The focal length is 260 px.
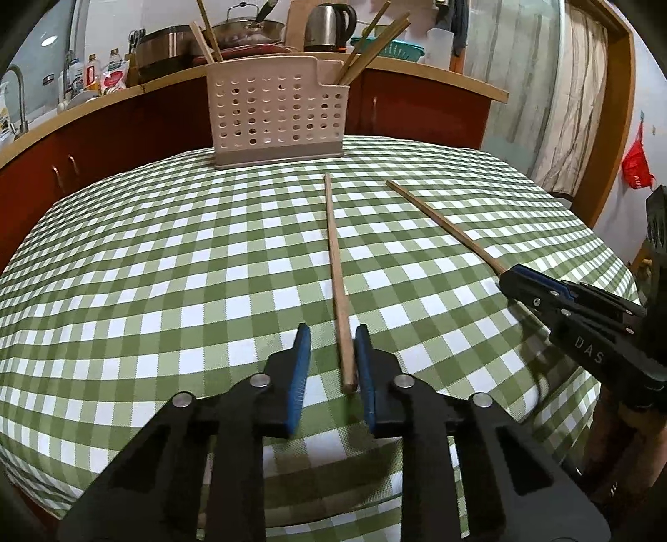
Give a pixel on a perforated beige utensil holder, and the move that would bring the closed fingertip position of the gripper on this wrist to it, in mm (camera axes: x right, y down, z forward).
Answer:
[277,119], offset (-71, -223, 146)

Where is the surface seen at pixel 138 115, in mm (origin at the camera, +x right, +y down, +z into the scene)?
(-655, -514, 551)

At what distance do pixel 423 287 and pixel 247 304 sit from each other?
110 millimetres

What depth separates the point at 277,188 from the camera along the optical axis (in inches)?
10.15

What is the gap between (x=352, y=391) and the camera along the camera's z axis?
10.8cm

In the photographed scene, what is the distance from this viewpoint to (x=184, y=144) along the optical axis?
674mm

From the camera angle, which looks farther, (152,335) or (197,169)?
(197,169)

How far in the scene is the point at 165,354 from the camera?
113 millimetres

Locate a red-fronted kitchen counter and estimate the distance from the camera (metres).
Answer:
(417,104), 0.562 metres

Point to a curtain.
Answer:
(537, 87)

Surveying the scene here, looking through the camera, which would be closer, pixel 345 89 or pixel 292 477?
pixel 292 477

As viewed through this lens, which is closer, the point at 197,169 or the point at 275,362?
the point at 275,362

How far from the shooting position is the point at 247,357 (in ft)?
0.390

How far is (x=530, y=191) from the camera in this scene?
1.165ft

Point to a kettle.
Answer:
(329, 25)

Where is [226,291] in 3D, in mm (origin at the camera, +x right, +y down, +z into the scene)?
(-65, 13, 147)

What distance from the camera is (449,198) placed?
271 mm

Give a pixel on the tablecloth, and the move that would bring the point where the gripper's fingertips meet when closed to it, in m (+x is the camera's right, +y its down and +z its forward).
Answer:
[166, 271], offset (-0.121, -0.033, 0.027)

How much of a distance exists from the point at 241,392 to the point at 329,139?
1.097 ft

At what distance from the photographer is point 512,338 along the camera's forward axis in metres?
0.132

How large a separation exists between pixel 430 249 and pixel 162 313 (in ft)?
0.644

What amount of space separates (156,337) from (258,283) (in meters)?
0.073
